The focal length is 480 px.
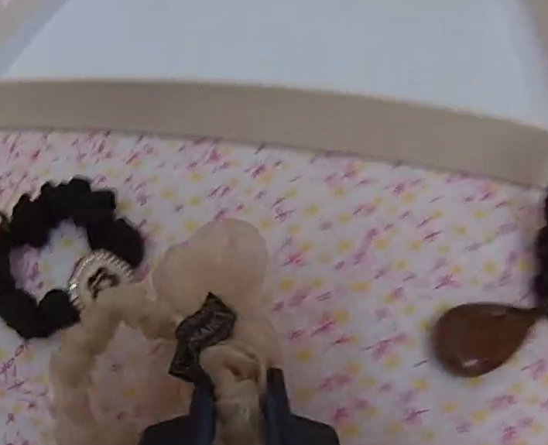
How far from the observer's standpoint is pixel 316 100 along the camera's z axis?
0.561 feet

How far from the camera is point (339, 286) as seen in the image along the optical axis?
0.159 meters

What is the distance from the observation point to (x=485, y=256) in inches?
6.38

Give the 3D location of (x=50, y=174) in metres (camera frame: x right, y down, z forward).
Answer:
(-0.102, -0.023, 0.202)

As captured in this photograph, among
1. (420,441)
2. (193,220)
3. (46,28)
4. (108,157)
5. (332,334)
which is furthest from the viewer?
(46,28)

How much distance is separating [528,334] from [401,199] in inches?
2.76

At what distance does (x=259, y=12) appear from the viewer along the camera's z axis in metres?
0.265

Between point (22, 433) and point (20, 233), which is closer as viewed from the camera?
point (22, 433)

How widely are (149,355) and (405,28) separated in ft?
0.708

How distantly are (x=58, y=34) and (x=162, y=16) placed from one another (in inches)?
2.91

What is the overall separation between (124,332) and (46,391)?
3.5 centimetres

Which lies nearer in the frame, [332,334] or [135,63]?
[332,334]

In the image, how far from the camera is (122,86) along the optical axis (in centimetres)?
18.4

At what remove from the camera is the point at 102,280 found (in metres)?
0.155

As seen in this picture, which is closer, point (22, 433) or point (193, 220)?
point (22, 433)

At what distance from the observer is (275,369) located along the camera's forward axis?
11.7 centimetres

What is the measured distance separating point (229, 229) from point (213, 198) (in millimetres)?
56

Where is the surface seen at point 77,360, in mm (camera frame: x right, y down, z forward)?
(-55, 38, 122)

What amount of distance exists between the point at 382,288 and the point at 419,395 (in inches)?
1.54

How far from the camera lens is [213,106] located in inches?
7.26

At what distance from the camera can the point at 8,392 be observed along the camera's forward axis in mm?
142

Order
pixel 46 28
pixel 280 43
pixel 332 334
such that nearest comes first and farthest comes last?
pixel 332 334, pixel 280 43, pixel 46 28

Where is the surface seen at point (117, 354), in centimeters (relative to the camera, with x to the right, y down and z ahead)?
(-5.2, 4.4, 14.9)
